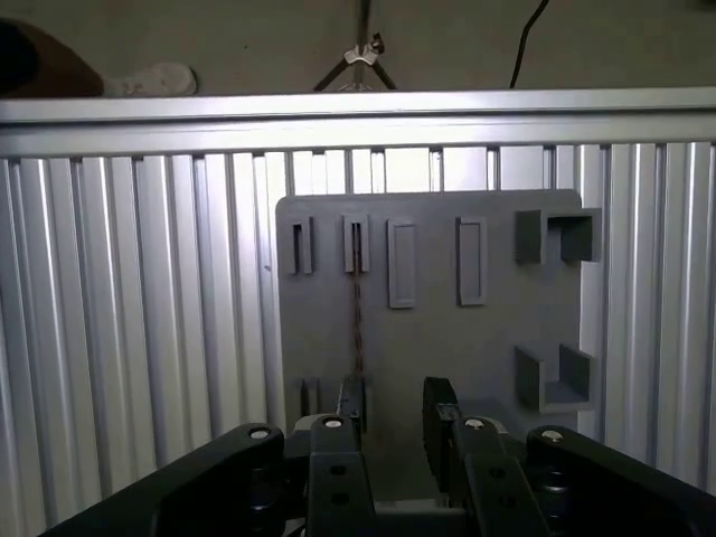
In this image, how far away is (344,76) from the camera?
2.735ft

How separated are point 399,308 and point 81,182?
23.0 centimetres

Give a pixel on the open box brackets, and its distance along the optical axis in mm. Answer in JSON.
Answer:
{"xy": [557, 376], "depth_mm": 308}

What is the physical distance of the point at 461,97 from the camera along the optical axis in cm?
29.5

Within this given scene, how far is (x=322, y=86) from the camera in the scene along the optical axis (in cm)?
82.5

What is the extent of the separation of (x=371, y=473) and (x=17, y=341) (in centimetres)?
25.9

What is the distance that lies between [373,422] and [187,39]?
3.387 feet

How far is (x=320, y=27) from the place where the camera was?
1009 millimetres

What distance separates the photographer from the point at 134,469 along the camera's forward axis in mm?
308

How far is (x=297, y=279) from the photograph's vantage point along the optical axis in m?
0.293

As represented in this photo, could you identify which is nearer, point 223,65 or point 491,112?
point 491,112

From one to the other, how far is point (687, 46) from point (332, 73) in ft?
3.018

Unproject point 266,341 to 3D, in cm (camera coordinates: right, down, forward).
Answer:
(-6.3, 4.7, 30.5)

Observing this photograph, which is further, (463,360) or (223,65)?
(223,65)

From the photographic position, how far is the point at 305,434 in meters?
0.117

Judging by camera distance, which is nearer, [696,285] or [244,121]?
[244,121]

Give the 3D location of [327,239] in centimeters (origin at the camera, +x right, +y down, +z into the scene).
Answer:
(-2.1, -2.2, 29.0)

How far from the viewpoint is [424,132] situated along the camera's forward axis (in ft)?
0.971
